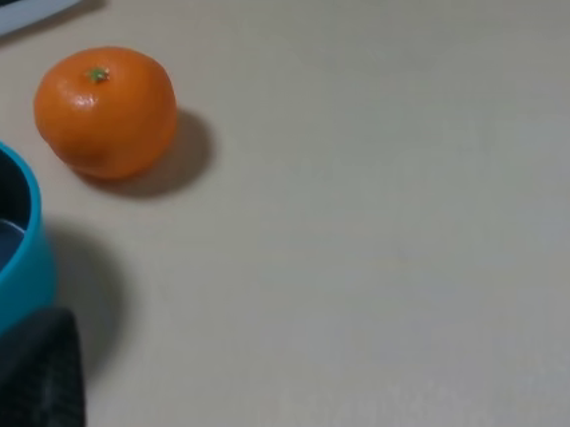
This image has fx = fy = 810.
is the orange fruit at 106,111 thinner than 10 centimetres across Yes
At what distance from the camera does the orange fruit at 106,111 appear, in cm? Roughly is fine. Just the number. 43
